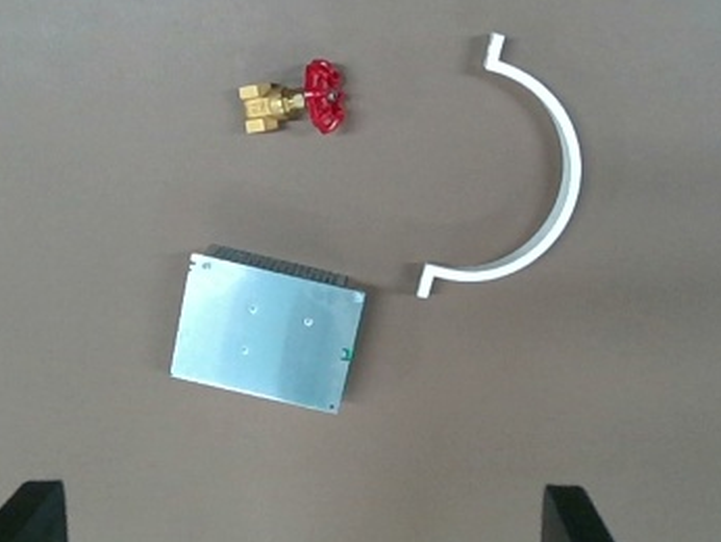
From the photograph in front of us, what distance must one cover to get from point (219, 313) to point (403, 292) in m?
0.14

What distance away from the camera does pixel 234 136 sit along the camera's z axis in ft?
1.97

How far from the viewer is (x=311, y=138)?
1.966 ft

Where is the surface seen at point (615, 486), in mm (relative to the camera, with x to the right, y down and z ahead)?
(205, 172, 659)

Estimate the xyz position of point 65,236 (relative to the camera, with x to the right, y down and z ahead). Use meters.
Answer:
(-0.230, -0.027, 0.625)

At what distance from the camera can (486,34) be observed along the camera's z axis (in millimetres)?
574

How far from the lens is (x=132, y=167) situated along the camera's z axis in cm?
61.0

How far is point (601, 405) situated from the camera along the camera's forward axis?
0.64m

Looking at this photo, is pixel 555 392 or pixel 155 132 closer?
pixel 155 132

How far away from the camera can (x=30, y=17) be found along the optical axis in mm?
583

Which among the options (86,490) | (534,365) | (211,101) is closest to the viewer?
(211,101)

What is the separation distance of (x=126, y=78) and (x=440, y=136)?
0.781ft

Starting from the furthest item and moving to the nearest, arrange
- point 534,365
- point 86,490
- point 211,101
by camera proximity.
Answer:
point 86,490
point 534,365
point 211,101

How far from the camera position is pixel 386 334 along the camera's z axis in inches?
24.98

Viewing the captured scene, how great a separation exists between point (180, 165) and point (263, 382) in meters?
0.17

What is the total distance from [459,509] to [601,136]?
0.32m

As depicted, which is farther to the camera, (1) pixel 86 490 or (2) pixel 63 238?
(1) pixel 86 490

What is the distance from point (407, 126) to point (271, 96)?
0.10 m

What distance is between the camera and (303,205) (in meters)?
0.61

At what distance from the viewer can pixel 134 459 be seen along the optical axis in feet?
2.20

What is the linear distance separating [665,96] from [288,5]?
0.926 ft

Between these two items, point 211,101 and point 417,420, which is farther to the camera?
point 417,420

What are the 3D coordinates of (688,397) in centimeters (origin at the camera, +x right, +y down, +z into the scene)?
(25.7, 9.8, 63.8)
